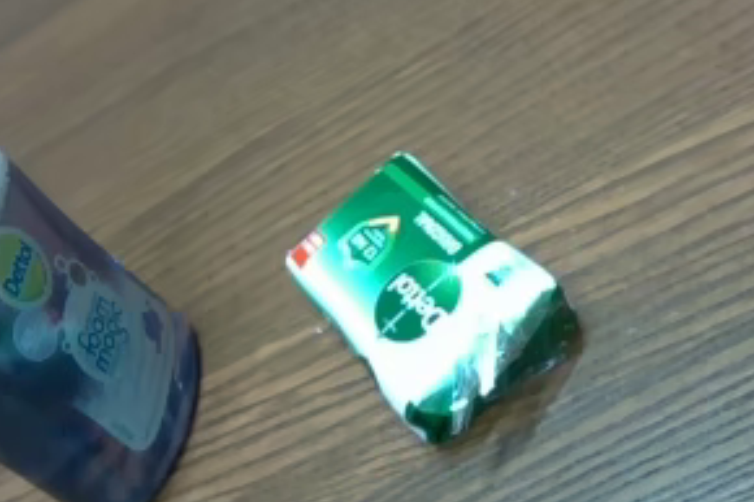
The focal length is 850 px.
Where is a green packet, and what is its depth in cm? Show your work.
Location: (448, 310)
Endpoints: (368, 357), (496, 239)
Apparent size = √((496 − 368)² + (357 − 239)²) = 174 px
Physical size ≈ 4.9 cm
Distance = focal length × physical size / apparent size = 850 × 4.9 / 174 = 23.9 cm
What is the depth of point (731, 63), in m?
0.28
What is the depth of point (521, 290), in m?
0.23
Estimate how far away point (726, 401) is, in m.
0.22
